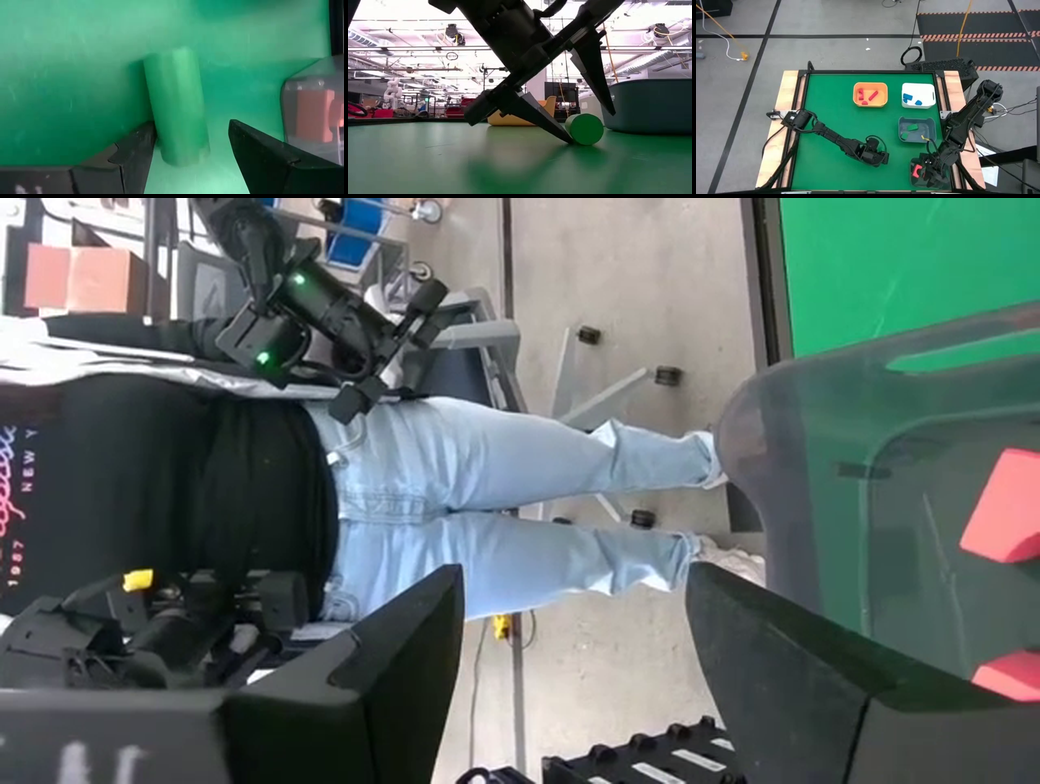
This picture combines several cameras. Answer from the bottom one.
The forward offset of the translucent grey container at 911,477 from the gripper's fingertips along the gripper's pointing direction is 8.1 centimeters.
The side-to-side move that centers the gripper on the translucent grey container at 911,477 is 12.8 centimeters right.
